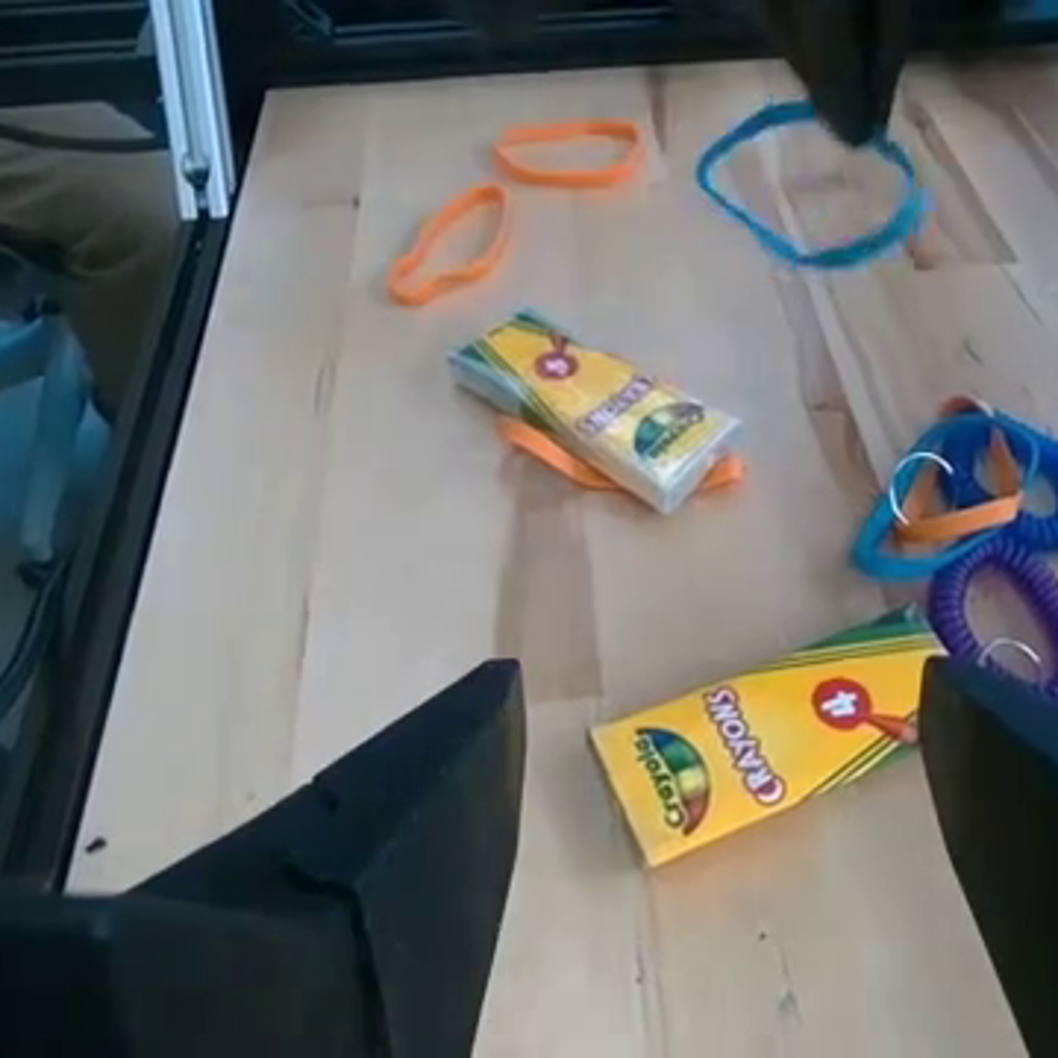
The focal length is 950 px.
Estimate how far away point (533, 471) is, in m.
0.31
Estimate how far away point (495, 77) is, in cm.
47.3
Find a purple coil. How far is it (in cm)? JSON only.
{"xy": [1000, 556], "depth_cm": 28.1}
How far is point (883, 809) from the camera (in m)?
0.24
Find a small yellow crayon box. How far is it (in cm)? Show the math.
Pixel: (771, 736)
Endpoints: (758, 671), (808, 797)
Size in the image = sqrt((808 - 758)^2 + (797 - 671)^2) = 136 px
True size ≈ 3.4 cm
Distance from the camera = focal length * true size / size in the image = 950 * 3.4 / 136 = 23.8 cm
